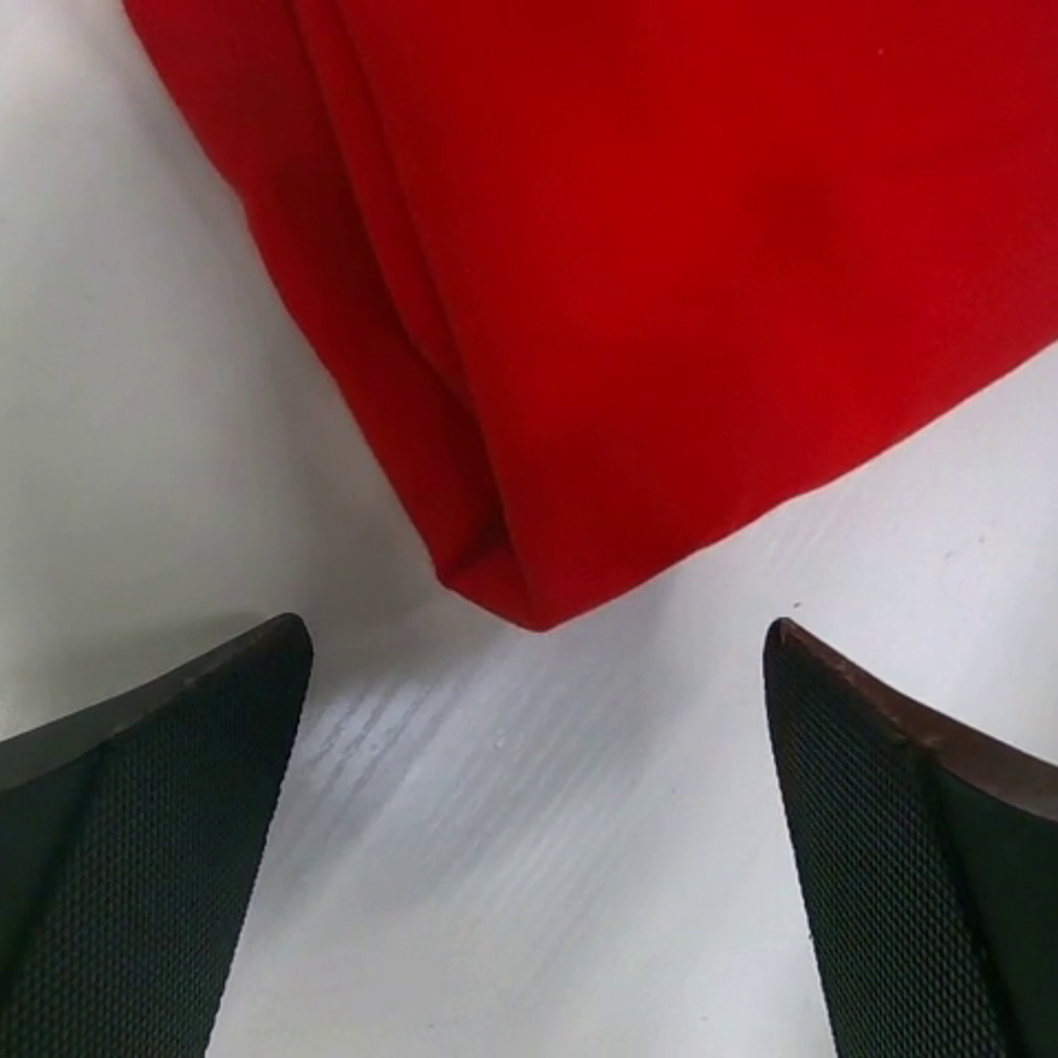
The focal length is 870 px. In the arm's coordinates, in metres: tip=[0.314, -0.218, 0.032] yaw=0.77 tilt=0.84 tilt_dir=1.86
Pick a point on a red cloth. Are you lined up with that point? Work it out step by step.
Red cloth: pixel (631, 265)
Spot straight below the gripper: (481, 606)
Offset right in the picture ≈ 0.012 m
Offset up in the picture ≈ 0.062 m
Picture right, in the arm's axes = (cos(yaw), sin(yaw)) = (cos(0.77), sin(0.77)) = (0.718, 0.696)
Picture up, in the arm's axes = (-sin(yaw), cos(yaw)) = (-0.696, 0.718)
Move = offset right * picture right + offset up * picture up = 0.012 * (0.718, 0.696) + 0.062 * (-0.696, 0.718) = (-0.035, 0.053) m
New position = tip + move = (0.314, -0.218) + (-0.035, 0.053) = (0.279, -0.165) m
Length of the move = sqrt((-0.035)^2 + 0.053^2) = 0.064 m
Lined up (within 0.02 m)? 0.064 >= 0.02, so no
